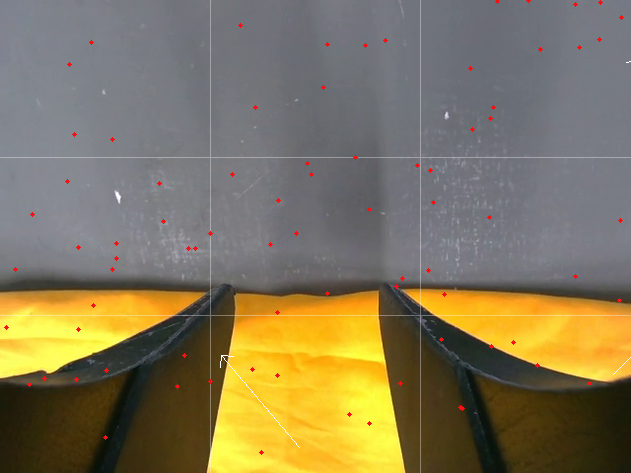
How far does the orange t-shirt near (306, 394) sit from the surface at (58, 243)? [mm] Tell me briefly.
Estimated: 163 mm.
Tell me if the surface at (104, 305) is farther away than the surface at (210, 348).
Yes
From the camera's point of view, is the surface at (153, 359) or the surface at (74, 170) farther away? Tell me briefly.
Looks like the surface at (74, 170).
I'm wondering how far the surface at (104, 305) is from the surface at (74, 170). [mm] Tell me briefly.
73 mm
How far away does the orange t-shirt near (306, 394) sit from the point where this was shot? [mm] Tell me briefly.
That's 212 mm.
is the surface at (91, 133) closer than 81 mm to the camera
No
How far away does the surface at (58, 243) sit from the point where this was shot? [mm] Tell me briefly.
The depth is 217 mm.
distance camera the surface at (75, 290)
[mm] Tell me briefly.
It's 224 mm away.
